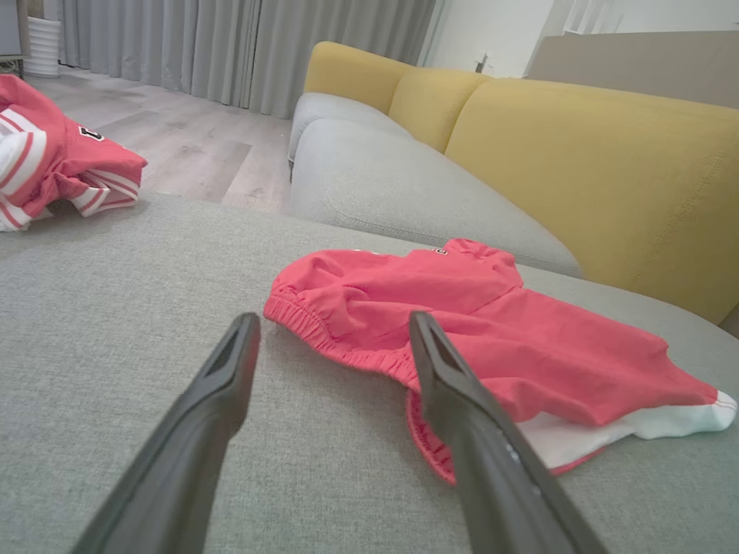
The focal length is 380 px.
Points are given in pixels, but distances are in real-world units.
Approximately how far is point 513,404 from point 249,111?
369.7cm

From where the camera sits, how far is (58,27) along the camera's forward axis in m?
2.325

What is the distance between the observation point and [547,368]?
9.45 inches

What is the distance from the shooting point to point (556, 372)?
24.1cm

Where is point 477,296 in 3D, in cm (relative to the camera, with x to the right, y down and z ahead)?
(8.5, 1.6, 30.6)

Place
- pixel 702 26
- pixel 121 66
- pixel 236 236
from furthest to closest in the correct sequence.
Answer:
pixel 121 66 > pixel 702 26 > pixel 236 236

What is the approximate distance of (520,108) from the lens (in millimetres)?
1235

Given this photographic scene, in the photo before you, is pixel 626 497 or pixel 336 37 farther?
pixel 336 37

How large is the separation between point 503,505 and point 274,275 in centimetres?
26.7

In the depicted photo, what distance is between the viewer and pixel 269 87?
3.382 m

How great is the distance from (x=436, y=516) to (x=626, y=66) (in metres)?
1.595

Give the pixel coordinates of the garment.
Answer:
[478, 332]

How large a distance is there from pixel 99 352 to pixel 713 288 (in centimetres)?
101.2

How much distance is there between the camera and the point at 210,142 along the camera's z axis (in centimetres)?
207.3

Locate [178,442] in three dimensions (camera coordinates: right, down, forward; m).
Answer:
(-0.034, 0.029, 0.062)

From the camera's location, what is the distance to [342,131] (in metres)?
1.223

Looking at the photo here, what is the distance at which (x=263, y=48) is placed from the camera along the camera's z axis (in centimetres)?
324.1

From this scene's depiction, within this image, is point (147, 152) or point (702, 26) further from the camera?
point (147, 152)
